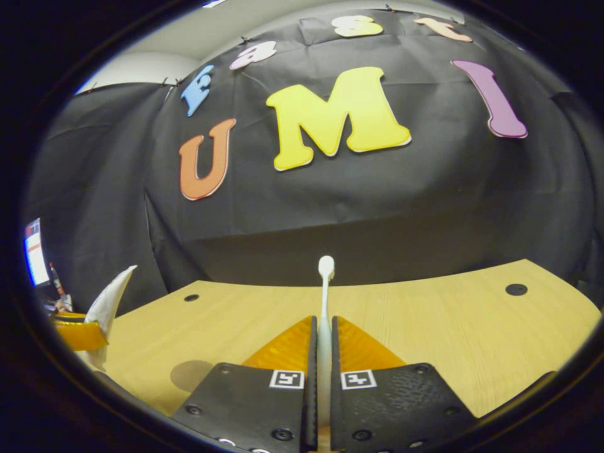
Operator: Which sits in front relative to the camera, the point at (427,362) or the desk at pixel (454,327)?
Robot: The nearer one is the point at (427,362).
Operator: Find the distance between the point at (200,170) and the desk at pixel (454,327).
Robot: I get 34.2 inches.
Operator: The point at (396,139) or the point at (167,228), farther from camera?
Robot: The farther one is the point at (167,228).
Operator: Nearer to camera: the point at (200,170), or the point at (291,368)?
Robot: Pretty sure it's the point at (291,368).
Operator: Does the point at (211,128) sit beyond the 12 inches mark from the camera?
Robot: Yes.
